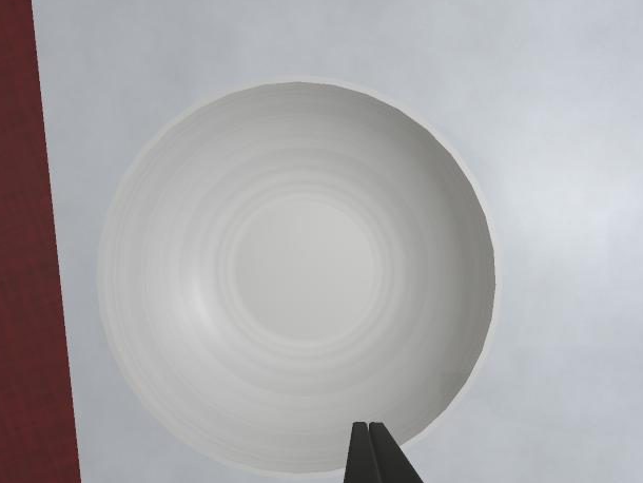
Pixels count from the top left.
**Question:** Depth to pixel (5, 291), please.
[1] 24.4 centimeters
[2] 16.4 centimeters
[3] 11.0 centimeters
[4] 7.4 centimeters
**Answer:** [1] 24.4 centimeters

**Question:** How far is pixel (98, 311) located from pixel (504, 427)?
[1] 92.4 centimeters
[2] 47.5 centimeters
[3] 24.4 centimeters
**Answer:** [3] 24.4 centimeters

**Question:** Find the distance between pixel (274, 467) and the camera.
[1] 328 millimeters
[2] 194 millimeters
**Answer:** [2] 194 millimeters

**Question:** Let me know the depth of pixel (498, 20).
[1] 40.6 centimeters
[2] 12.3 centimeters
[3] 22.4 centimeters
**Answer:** [3] 22.4 centimeters

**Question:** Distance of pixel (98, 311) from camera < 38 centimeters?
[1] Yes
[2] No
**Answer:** [1] Yes

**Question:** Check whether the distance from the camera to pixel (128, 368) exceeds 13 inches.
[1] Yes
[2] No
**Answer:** [2] No

